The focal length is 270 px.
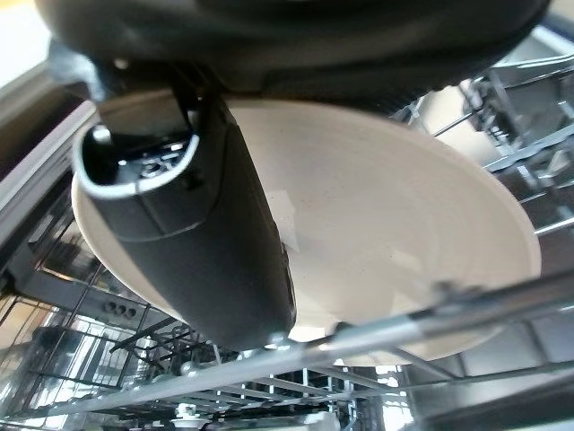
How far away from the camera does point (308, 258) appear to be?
16.2cm

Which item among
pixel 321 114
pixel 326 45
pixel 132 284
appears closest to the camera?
pixel 326 45

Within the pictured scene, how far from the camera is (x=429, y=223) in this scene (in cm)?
11.8

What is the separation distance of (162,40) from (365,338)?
92 millimetres

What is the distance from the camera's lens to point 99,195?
0.177 feet

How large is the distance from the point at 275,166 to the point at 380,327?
6.7 cm

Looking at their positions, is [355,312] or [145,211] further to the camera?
[355,312]

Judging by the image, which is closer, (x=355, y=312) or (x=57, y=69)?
(x=57, y=69)

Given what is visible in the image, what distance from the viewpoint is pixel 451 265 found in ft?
0.43

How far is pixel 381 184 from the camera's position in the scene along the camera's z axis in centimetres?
10.5

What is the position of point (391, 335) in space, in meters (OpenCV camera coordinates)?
(0.032, 0.034, 0.084)

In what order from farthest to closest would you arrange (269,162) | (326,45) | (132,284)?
(132,284), (269,162), (326,45)

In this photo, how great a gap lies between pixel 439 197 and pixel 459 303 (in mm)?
41

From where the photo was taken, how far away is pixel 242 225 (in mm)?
62

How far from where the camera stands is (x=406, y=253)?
0.459 ft

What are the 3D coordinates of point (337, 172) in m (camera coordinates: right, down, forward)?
(0.020, -0.020, 0.105)

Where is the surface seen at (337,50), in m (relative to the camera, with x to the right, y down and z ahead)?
(0.009, -0.031, 0.048)

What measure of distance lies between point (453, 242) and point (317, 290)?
0.299 ft

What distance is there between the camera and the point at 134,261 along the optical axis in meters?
0.07

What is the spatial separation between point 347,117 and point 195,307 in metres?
0.07

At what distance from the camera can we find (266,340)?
0.10m

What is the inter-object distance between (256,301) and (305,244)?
3.06 inches

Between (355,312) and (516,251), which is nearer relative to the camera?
(516,251)
